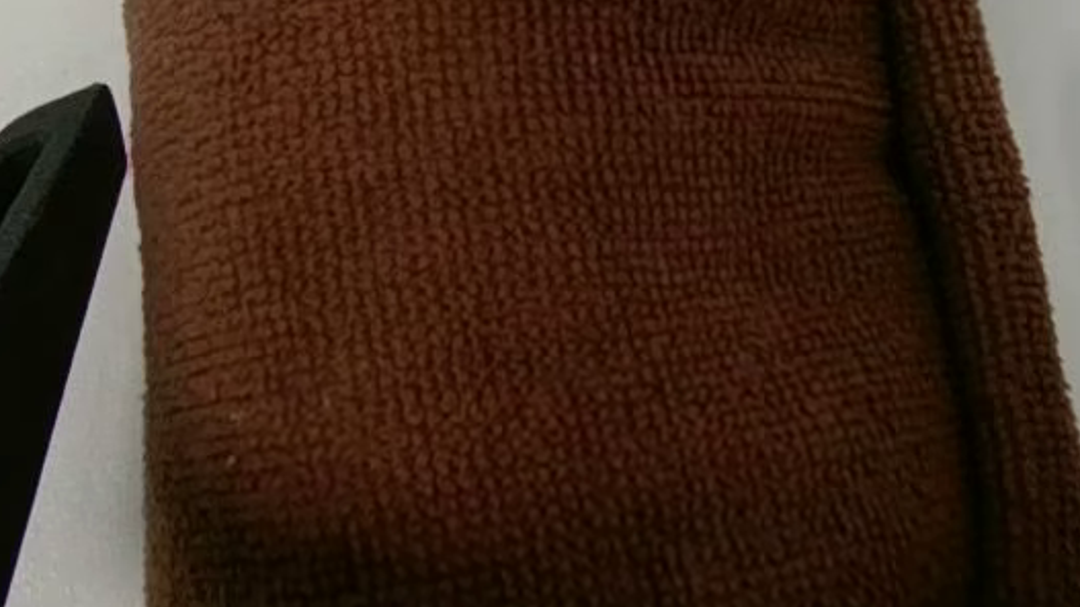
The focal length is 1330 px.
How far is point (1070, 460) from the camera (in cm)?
10.5
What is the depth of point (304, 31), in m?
0.102
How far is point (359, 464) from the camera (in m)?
0.093
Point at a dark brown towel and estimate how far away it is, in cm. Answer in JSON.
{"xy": [626, 548], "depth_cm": 9.1}
